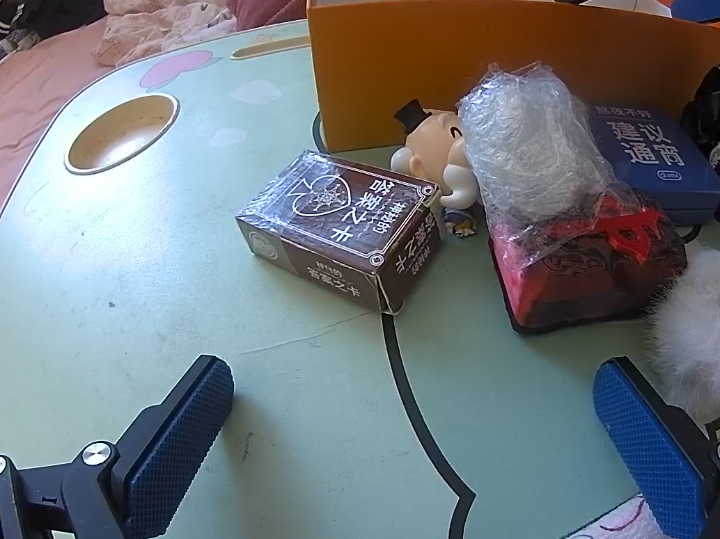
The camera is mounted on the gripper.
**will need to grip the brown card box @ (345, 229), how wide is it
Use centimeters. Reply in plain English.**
For the brown card box @ (345, 229), the width is 4.0 centimeters.

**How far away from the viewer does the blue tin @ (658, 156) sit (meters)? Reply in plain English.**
The camera is separated from the blue tin @ (658, 156) by 0.146 meters.

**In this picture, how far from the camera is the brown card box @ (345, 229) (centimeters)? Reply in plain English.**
The brown card box @ (345, 229) appears at a camera distance of 12.1 centimeters.

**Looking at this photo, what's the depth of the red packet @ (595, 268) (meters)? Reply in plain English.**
The z-distance from the camera to the red packet @ (595, 268) is 0.108 meters.

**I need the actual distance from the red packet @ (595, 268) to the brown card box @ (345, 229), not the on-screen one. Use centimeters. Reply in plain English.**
The straight-line distance between the red packet @ (595, 268) and the brown card box @ (345, 229) is 7.1 centimeters.

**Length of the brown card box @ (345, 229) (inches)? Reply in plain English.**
The estimate for the length of the brown card box @ (345, 229) is 2.3 inches.

